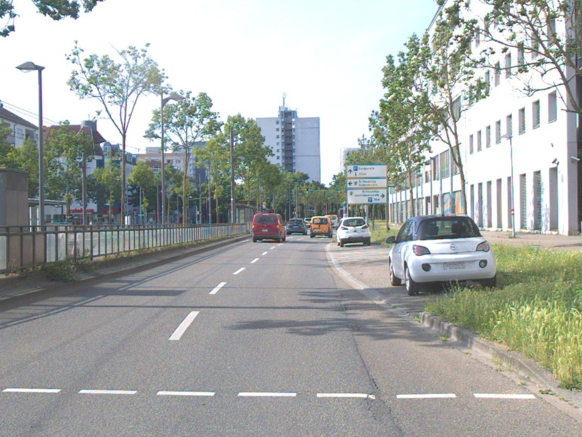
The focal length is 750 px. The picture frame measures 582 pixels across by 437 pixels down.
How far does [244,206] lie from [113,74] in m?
39.5

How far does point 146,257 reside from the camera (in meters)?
25.2

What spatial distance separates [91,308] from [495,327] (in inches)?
278

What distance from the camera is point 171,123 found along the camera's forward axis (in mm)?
37161

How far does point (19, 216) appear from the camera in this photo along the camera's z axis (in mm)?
16071

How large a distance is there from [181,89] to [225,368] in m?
32.7

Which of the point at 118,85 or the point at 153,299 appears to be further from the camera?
the point at 118,85

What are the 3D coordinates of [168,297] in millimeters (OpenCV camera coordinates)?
(-2382, 1460, 14586)

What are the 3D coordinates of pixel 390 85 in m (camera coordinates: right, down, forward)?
(3.33, -4.26, 25.34)

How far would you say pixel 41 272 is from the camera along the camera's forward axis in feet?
53.5

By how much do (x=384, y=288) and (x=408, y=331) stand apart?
5866 mm

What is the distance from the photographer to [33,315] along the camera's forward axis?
12.1 meters

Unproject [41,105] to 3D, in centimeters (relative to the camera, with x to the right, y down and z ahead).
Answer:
(-578, -248, 1733)

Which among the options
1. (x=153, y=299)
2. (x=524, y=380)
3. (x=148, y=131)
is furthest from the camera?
(x=148, y=131)

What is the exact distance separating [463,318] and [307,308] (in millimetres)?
3636

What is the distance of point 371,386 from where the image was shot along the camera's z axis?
696 centimetres

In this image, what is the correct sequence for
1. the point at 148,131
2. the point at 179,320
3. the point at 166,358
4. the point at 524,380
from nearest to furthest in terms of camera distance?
the point at 524,380
the point at 166,358
the point at 179,320
the point at 148,131

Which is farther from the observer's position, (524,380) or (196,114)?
(196,114)

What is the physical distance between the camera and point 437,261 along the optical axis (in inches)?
562

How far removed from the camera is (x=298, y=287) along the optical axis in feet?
54.9

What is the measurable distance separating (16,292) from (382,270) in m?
10.2

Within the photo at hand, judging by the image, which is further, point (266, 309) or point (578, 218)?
point (578, 218)

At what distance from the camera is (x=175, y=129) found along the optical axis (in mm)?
37610
